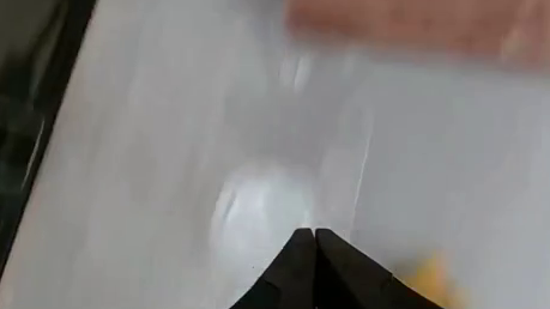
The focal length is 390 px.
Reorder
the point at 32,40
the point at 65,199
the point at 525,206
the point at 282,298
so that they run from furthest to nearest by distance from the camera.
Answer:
the point at 32,40
the point at 65,199
the point at 525,206
the point at 282,298

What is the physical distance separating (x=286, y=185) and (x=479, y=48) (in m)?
0.16

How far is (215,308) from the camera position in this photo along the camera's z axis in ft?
0.82

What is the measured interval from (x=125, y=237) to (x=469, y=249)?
231 millimetres

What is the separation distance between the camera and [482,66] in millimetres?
275

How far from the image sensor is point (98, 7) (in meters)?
0.32

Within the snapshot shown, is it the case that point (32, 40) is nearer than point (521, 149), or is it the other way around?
point (521, 149)

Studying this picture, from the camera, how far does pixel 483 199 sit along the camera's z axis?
0.25m

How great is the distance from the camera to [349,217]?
258 mm

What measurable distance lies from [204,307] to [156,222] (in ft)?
0.22

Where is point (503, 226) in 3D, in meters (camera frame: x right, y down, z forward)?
(0.149, 0.047, 0.248)

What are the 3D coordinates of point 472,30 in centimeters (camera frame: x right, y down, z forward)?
(13.7, -8.6, 27.2)

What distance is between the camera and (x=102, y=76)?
0.30m

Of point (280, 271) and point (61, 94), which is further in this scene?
point (61, 94)

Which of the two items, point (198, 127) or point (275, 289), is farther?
point (198, 127)

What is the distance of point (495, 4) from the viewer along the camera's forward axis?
27.4 centimetres

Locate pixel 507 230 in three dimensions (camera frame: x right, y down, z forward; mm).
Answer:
(151, 50, 247)

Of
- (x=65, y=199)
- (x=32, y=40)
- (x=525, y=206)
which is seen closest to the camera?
(x=525, y=206)

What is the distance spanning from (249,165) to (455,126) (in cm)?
14.5

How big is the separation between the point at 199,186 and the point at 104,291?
9.6 centimetres

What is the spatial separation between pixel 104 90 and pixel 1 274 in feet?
0.49

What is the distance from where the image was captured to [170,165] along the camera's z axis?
0.28 m

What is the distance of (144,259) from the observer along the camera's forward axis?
0.866ft
